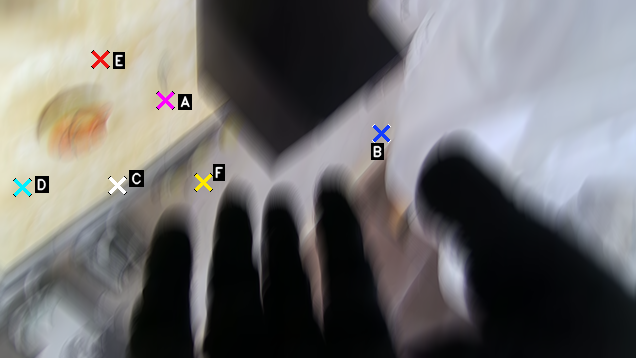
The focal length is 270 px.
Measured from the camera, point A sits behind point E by 125 mm.
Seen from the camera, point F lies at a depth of 551 mm.
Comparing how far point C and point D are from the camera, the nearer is point D.
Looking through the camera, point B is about 681 mm away.
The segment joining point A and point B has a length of 507 mm.
